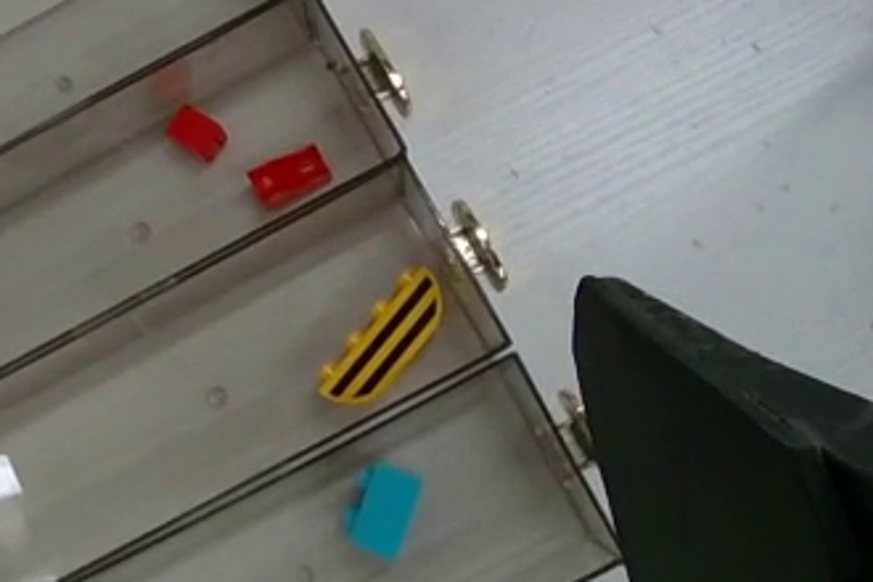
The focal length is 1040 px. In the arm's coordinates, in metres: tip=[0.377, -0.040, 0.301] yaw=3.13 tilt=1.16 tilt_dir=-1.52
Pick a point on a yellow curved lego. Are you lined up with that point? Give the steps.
Yellow curved lego: at (382, 350)
Where the gripper would land if it went straight down: (373, 403)
Gap right in the image ~ 0.004 m
Gap up in the image ~ 0.020 m
Image right, in the arm's axes = (cos(yaw), sin(yaw)) = (cos(3.13), sin(3.13)) = (-1.000, 0.012)
Image up, in the arm's axes = (-sin(yaw), cos(yaw)) = (-0.012, -1.000)
Move = gap right * image right + gap up * image up = 0.004 * (-1.000, 0.012) + 0.020 * (-0.012, -1.000) = (-0.004, -0.020) m
Target = tip + move = (0.377, -0.040) + (-0.004, -0.020) = (0.373, -0.060) m
Length of the move = sqrt((-0.004)**2 + (-0.020)**2) = 0.02040 m
Lined up (within 0.02 m)? 0.02040 >= 0.02, so no
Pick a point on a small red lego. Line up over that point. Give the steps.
Small red lego: at (294, 173)
Where the gripper would land if it went straight down: (373, 403)
Gap right in the image ~ -0.032 m
Gap up in the image ~ 0.096 m
Image right, in the arm's axes = (cos(yaw), sin(yaw)) = (cos(3.13), sin(3.13)) = (-1.000, 0.012)
Image up, in the arm's axes = (-sin(yaw), cos(yaw)) = (-0.012, -1.000)
Move = gap right * image right + gap up * image up = -0.032 * (-1.000, 0.012) + 0.096 * (-0.012, -1.000) = (0.031, -0.096) m
Target = tip + move = (0.377, -0.040) + (0.031, -0.096) = (0.408, -0.136) m
Length of the move = sqrt(0.031**2 + (-0.096)**2) = 0.101 m
Lined up before moving (within 0.02 m)? 0.101 >= 0.02, so no
